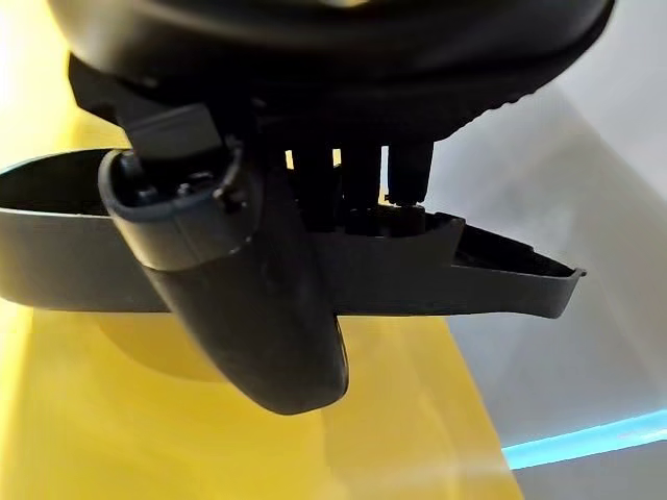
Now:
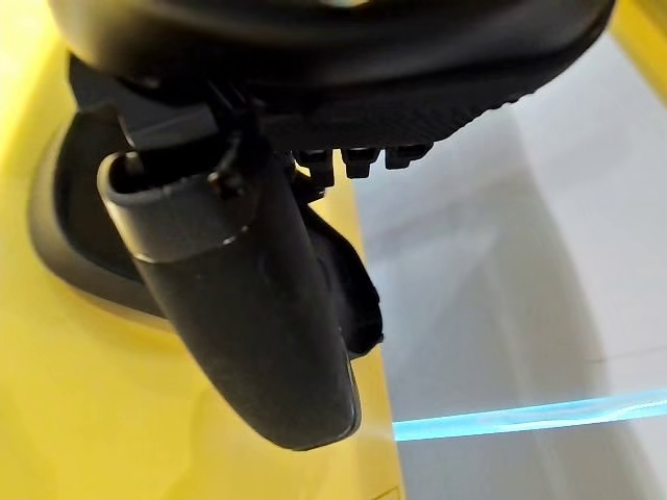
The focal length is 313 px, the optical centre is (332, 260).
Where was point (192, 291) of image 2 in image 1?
on the gripper
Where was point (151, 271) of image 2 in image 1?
on the gripper
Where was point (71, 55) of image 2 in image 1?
on the gripper
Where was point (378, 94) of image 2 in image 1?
on the gripper
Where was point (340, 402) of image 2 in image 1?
on the gripper
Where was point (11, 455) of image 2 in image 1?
out of view
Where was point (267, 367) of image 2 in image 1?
on the gripper
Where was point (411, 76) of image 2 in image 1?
on the gripper
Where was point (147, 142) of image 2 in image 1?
on the gripper
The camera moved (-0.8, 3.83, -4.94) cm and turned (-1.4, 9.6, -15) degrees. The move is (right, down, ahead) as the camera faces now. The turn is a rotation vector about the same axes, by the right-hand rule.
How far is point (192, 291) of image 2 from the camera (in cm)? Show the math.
Match in image 1: it moves with the camera, so can't triangulate
Depth by eye ~ 5.9 cm
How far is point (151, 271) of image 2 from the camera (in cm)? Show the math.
Match in image 1: it moves with the camera, so can't triangulate
Depth by eye ~ 5.6 cm
